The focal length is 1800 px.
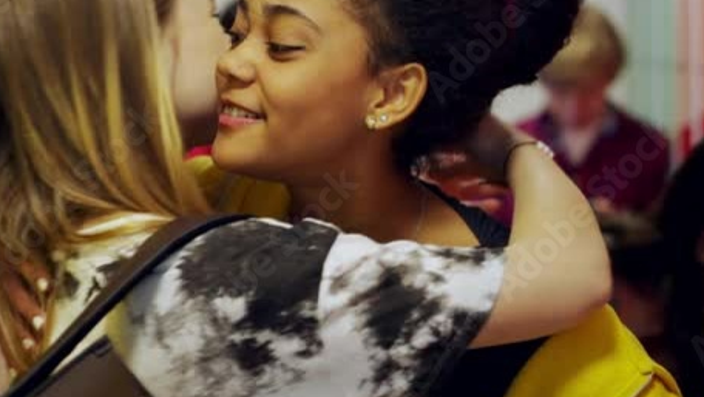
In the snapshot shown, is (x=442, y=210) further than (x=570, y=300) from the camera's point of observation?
Yes

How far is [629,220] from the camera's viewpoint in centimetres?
325

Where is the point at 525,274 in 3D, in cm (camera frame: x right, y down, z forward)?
(15, 7, 158)

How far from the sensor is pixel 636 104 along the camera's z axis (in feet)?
22.5

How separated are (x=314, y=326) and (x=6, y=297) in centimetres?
37

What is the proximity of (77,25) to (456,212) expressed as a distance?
0.46 m

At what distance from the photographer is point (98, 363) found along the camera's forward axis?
1398 millimetres

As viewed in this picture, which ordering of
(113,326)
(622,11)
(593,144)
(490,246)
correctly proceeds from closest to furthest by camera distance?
(113,326) < (490,246) < (593,144) < (622,11)

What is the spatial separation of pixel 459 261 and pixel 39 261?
389mm

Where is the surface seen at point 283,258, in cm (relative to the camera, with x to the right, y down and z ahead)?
(-6, 5, 152)

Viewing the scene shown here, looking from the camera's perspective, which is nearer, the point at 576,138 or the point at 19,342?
the point at 19,342

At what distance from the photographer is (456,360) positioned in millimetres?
1564

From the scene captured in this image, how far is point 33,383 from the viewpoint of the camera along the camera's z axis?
140 cm

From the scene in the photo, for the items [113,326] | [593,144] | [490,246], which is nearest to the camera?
[113,326]

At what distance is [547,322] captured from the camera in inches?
62.6

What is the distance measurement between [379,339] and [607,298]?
0.25 m

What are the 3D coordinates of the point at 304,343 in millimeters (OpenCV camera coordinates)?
(-40, 123, 1524)

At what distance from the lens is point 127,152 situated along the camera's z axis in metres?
1.64

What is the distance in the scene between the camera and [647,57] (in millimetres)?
6618

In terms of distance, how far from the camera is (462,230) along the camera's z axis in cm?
185

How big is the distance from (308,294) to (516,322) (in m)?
0.19

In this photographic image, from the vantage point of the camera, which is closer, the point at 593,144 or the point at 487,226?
the point at 487,226

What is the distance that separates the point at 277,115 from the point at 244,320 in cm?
29
